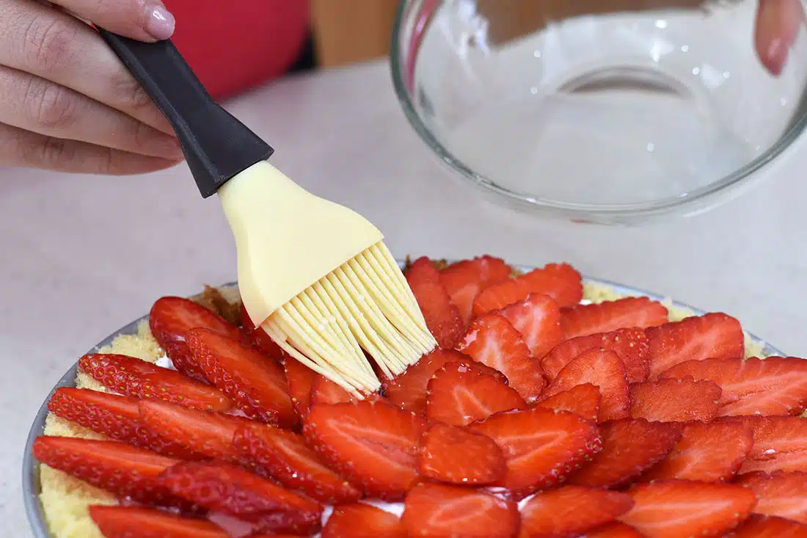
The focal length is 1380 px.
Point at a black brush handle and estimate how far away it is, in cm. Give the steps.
Position in the image: (191, 112)
Edge pixels: (99, 28), (240, 172)
Size in the image = sqrt((240 - 99)^2 + (172 - 28)^2) = 202 px
True size: about 5.5 cm
Depth = focal length * true size / size in the image = 1380 * 5.5 / 202 = 37.6 cm
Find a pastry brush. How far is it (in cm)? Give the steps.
Position in the image: (288, 238)
Edge pixels: (107, 31), (395, 374)
Size in the image = sqrt((395 - 107)^2 + (374 - 31)^2) = 448 px
True size: about 12.3 cm
Depth = focal length * true size / size in the image = 1380 * 12.3 / 448 = 37.9 cm
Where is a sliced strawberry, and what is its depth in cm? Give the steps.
Position in the image: (151, 382)
Edge pixels: (78, 361), (232, 404)
Size in the image = sqrt((232 - 78)^2 + (404 - 361)^2) = 160 px
True size: about 4.5 cm
Depth = focal length * true size / size in the image = 1380 * 4.5 / 160 = 38.8 cm
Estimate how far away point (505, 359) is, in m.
0.402
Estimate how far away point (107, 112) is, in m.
0.419
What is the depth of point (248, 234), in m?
0.378
